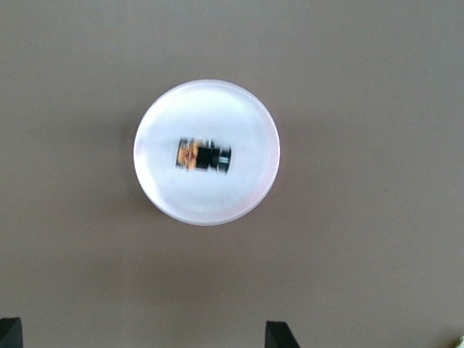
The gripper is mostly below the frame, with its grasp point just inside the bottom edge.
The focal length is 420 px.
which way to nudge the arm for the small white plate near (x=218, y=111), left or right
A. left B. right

B

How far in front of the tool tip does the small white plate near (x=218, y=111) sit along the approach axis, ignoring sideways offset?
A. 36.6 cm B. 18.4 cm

A

